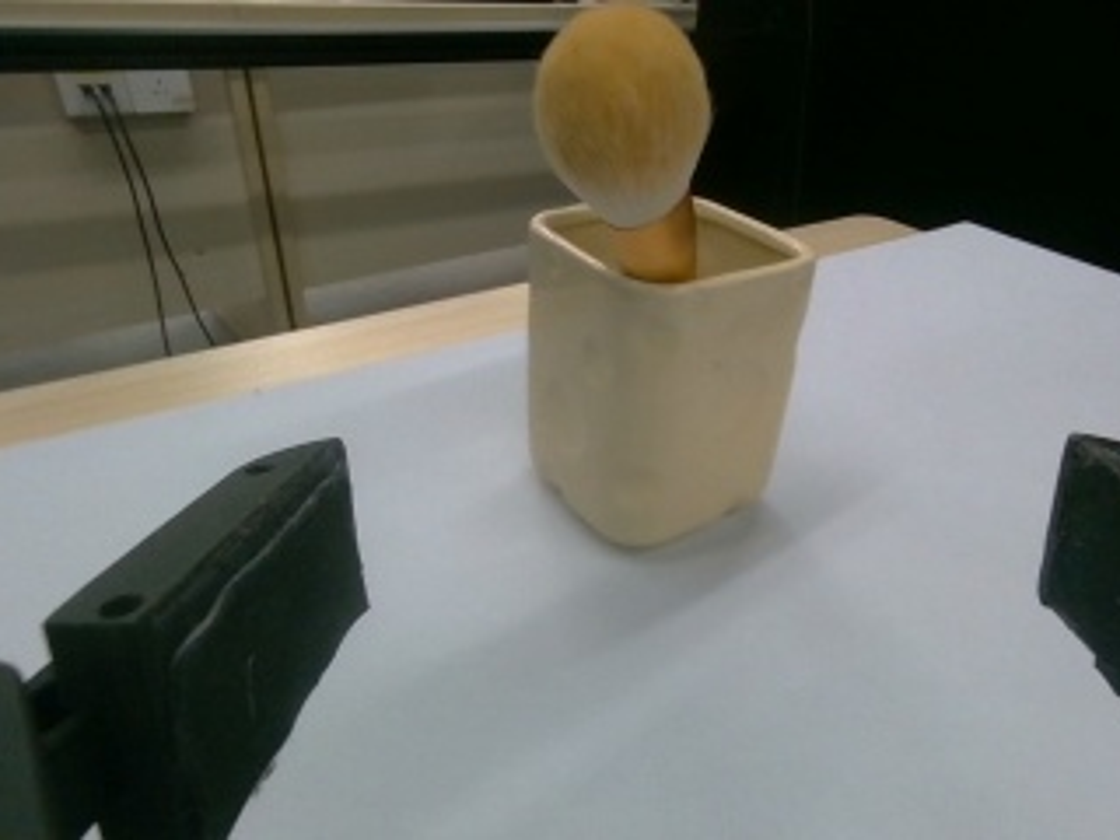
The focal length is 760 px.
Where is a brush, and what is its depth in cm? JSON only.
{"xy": [621, 78], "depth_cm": 17.5}
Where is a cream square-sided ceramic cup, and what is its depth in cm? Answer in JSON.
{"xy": [663, 358], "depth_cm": 23.5}
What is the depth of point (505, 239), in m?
1.670
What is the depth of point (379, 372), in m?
0.384
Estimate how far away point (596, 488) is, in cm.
27.3
